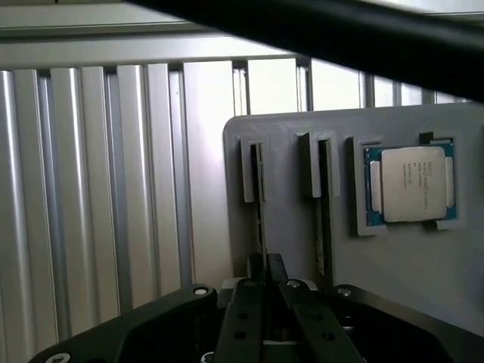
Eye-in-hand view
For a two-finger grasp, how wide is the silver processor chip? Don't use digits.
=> thirty-eight millimetres
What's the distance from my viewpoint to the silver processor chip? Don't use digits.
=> one hundred sixty-seven millimetres
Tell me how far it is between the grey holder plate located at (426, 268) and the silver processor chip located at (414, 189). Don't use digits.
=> fifty-five millimetres
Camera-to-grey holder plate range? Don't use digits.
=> one hundred eighty-three millimetres
